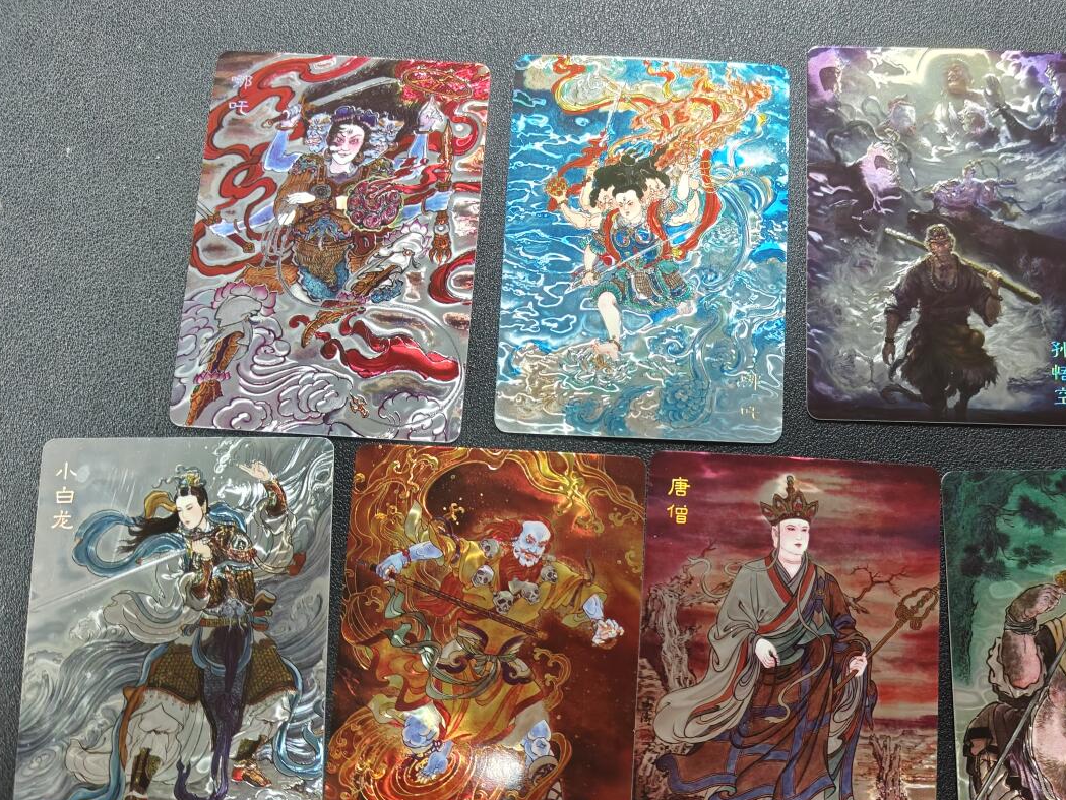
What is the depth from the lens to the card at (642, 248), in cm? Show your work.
Edges: (644, 57), (644, 439)
True size across the view ≈ 8.6 cm
Size in pixels = 439 − 57 = 382 px
Focal length ≈ 990 px
Depth = focal length × true size ÷ size in pixels = 990 × 8.6 ÷ 382 = 22.3 cm
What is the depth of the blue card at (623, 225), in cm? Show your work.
Edges: (640, 57), (643, 439)
True size across the view ≈ 8.6 cm
Size in pixels = √((643 − 640)² + (439 − 57)²) = 382 px
Depth = focal length × true size ÷ size in pixels = 990 × 8.6 ÷ 382 = 22.3 cm
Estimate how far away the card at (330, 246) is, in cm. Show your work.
Edges: (338, 54), (338, 436)
True size across the view ≈ 8.5 cm
Size in pixels = 436 − 54 = 382 px
Depth = focal length × true size ÷ size in pixels = 990 × 8.5 ÷ 382 = 22.0 cm
